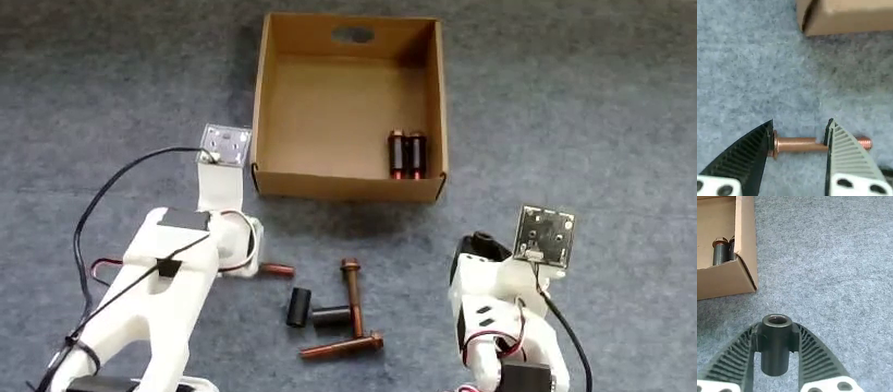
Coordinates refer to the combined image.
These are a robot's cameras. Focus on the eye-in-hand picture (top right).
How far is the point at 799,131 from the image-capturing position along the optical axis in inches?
5.22

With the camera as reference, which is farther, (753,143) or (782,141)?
(782,141)

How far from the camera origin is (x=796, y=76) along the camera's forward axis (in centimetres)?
12.6

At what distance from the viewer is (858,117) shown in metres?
0.133

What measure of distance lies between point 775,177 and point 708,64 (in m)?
0.095

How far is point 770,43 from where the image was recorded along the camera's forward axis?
0.404ft

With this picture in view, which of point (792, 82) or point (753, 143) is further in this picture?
point (792, 82)

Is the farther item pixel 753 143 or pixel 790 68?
pixel 790 68

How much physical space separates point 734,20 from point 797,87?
6.1cm

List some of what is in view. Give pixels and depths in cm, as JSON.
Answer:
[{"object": "grey carpet", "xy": [725, 69], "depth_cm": 12.4}, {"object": "copper bolt", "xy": [800, 144], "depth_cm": 12.8}]

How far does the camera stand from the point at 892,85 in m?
0.131

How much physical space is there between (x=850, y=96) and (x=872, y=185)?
0.066 m

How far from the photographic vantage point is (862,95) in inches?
5.15

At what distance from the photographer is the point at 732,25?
12.1 centimetres

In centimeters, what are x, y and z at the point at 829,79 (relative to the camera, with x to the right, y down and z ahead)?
(2.3, -1.3, 12.8)

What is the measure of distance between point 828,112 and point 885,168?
0.058m

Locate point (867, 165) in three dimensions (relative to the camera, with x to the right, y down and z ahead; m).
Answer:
(0.033, 0.031, 0.088)

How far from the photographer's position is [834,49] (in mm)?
125
